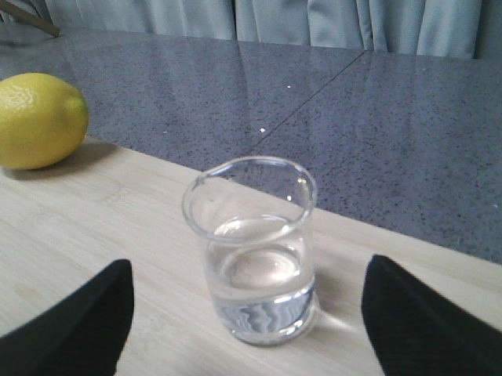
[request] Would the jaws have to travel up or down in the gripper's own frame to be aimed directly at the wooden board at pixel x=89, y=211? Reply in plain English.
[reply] Shift down.
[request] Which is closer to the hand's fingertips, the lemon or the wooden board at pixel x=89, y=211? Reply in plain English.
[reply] Closer one's the wooden board.
